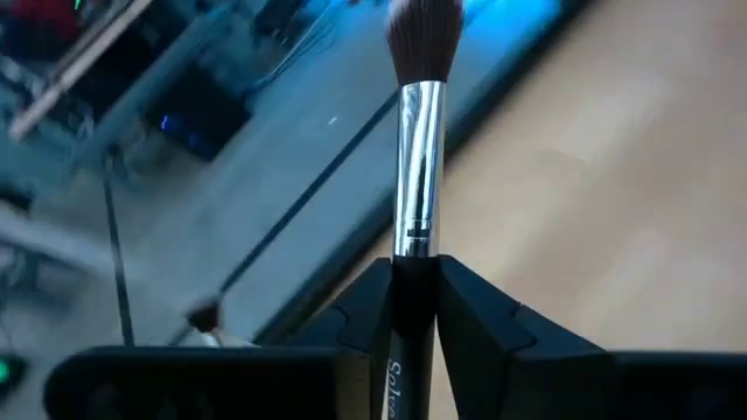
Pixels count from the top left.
For the jaws to point directly at the makeup brush near (x=417, y=128), the camera frame direction is up.
The distance from the fingertips to the black handle near (x=411, y=291) is 15 millimetres.
